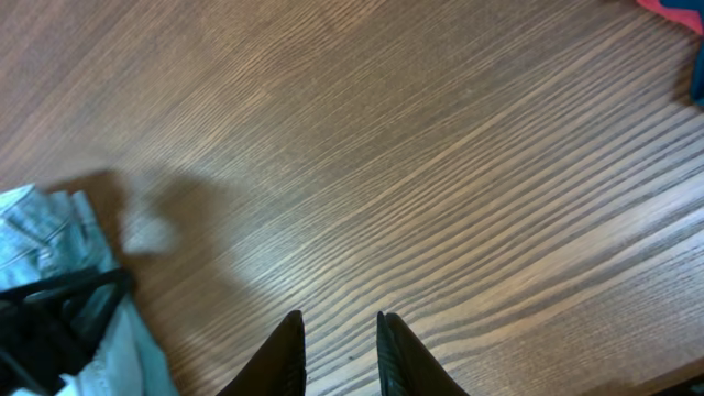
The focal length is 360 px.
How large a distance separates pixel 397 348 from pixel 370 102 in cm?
23.7

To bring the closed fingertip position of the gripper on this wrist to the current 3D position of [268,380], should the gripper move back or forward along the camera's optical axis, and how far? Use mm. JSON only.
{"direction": "back", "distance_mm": 36}

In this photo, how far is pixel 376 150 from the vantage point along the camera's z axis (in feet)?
0.934

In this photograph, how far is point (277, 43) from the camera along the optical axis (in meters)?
0.296

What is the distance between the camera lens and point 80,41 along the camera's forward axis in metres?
0.342

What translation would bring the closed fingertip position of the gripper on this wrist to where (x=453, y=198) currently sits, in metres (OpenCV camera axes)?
(0.081, -0.034, 0.179)

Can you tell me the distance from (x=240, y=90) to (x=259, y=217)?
0.364 feet

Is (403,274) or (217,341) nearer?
(403,274)

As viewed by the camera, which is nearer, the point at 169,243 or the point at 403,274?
the point at 403,274

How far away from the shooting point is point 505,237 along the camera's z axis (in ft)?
0.878

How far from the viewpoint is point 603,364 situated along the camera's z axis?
25.9 centimetres

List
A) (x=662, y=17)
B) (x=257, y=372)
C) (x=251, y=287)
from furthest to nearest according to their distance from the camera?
(x=251, y=287), (x=662, y=17), (x=257, y=372)

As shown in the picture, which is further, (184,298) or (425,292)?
(184,298)

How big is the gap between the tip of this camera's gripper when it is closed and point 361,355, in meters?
0.230

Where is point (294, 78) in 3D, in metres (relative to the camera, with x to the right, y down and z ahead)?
(-0.045, -0.098, 0.295)

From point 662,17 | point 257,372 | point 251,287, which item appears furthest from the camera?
point 251,287

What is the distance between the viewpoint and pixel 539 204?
0.853 feet

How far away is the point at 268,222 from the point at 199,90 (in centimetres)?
13.3

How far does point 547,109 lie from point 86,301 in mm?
383

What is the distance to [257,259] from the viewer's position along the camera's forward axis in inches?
12.50

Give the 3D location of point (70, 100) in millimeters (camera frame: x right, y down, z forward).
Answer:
(-276, -96, 351)

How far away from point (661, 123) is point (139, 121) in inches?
16.56

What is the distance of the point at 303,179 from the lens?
30.1 centimetres

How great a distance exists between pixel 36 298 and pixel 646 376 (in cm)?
43.8

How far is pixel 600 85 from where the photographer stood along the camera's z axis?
245mm

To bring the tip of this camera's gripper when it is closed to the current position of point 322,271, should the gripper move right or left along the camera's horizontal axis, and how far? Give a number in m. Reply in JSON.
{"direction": "left", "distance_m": 0.022}

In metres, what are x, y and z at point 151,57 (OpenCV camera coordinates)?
(-0.181, -0.128, 0.325)
